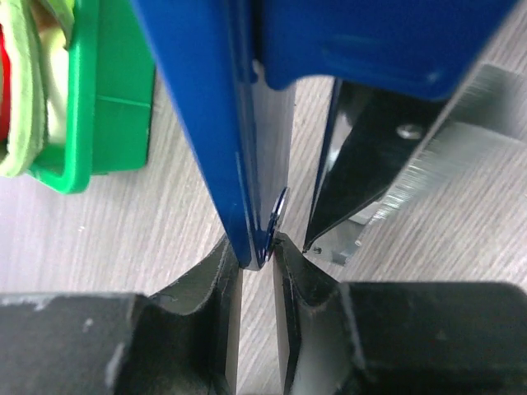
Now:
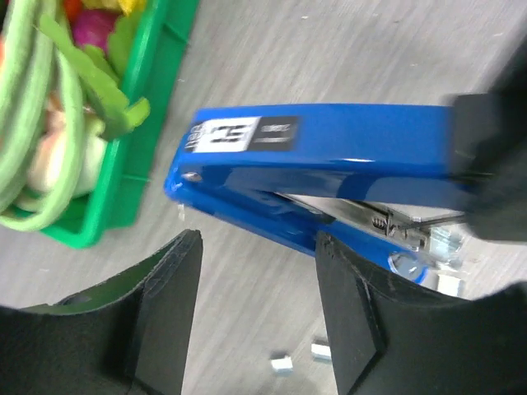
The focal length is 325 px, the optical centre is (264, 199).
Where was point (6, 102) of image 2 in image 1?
out of view
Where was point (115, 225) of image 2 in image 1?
[117, 165]
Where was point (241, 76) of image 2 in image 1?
out of view
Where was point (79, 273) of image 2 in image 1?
[107, 227]
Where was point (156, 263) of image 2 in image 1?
on the gripper
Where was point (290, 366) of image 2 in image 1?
hidden
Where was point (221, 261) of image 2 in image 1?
hidden
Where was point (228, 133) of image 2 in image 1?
out of view
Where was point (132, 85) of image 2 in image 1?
out of view
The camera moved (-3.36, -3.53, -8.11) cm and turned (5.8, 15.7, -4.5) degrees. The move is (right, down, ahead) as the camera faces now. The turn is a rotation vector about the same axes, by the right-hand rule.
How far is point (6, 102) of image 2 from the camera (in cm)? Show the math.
Match in image 1: out of view, so can't triangulate
Depth ≈ 19.8 cm
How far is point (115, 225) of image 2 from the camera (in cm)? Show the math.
Match in image 1: (117, 165)
Lens distortion: small
With the camera's turn undone = (117, 165) rotated by (-5.8, -15.7, 4.5) degrees = (-4, 178)
Disparity in x = -4 − 115 = -119 px
Pixels from centre = -4 − 264 = -268 px
Depth = (focal length × move right − pixels from centre × move ahead) / disparity = (325 × (-3.36) − (-268) × (-8.11)) / (-119) = (-1092 − 2173.48) / (-119) = -3265.48 / (-119) = 27.4 cm
